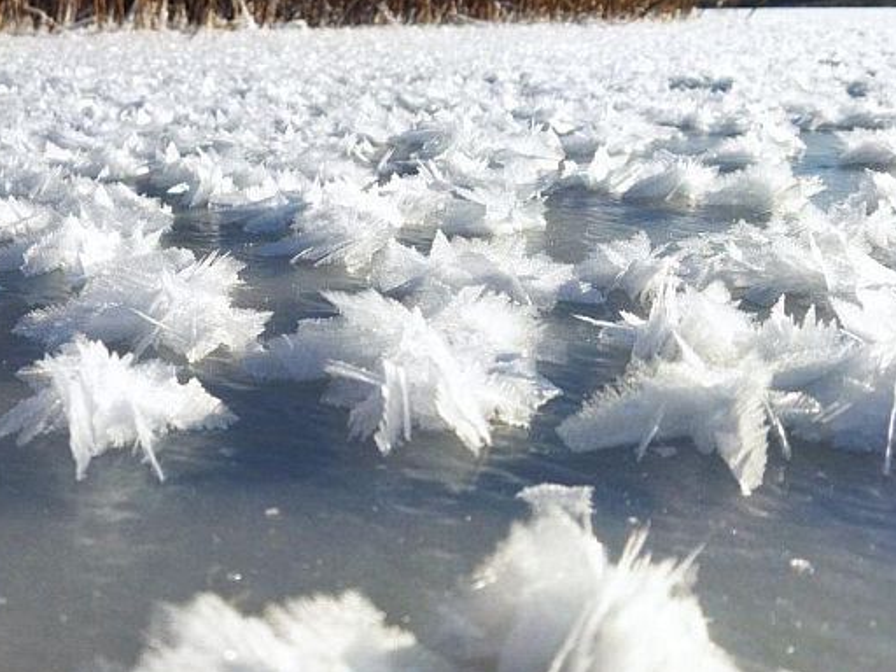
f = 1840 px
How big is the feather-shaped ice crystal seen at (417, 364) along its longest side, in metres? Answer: That's around 0.063 metres.
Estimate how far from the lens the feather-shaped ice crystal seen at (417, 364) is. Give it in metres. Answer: It's roughly 0.368 metres from the lens.
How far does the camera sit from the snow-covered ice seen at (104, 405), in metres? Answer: The camera is 0.356 metres from the snow-covered ice seen at (104, 405).
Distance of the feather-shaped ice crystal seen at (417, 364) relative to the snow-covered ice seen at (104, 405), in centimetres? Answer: Roughly 6.3 centimetres.
